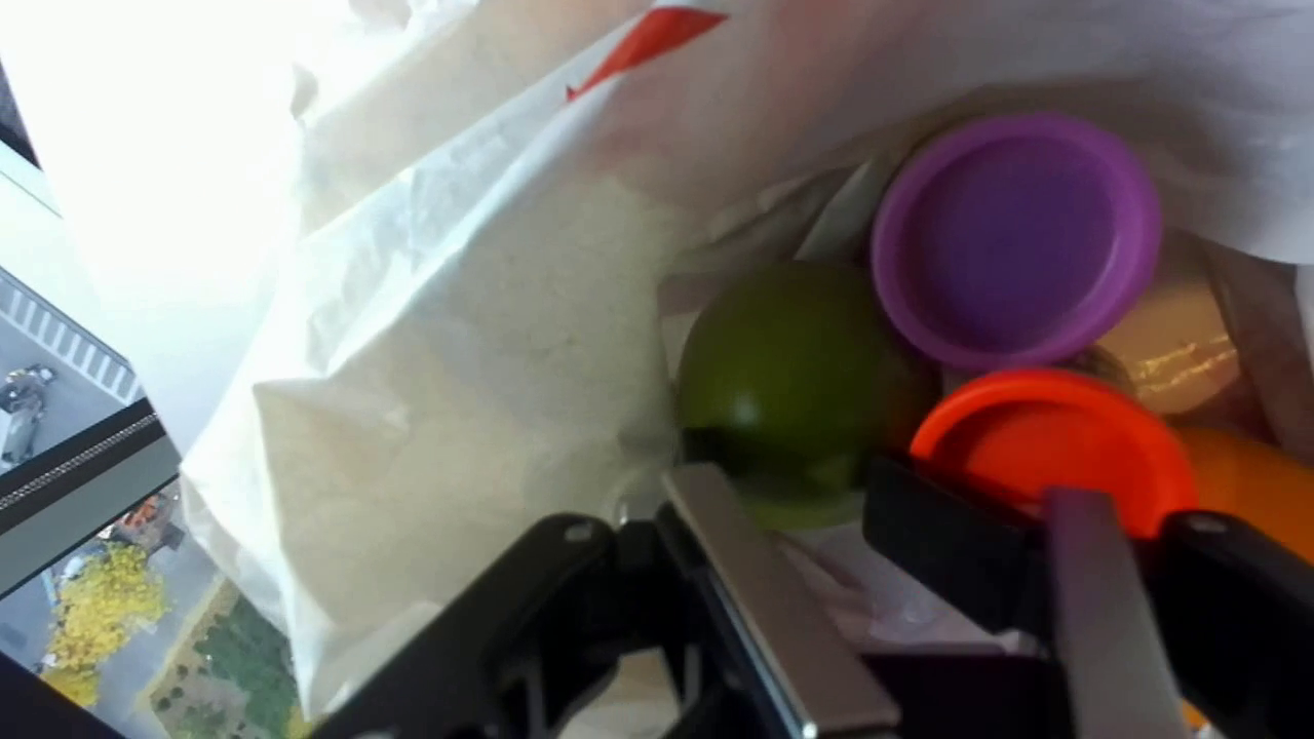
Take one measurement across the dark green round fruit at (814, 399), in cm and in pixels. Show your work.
Actual size ≈ 4.7 cm
Edge pixels: (712, 303), (873, 455)
Size in the image = sqrt((873 - 712)^2 + (455 - 303)^2) = 221 px
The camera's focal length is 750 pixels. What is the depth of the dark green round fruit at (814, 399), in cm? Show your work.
Distance = focal length * actual size / size in the image = 750 * 4.7 / 221 = 16.0 cm
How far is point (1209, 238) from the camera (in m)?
0.152
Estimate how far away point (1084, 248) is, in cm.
13.4
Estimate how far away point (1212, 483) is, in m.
0.154
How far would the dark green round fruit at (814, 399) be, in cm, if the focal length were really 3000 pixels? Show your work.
Distance = focal length * actual size / size in the image = 3000 * 4.7 / 221 = 63.8 cm
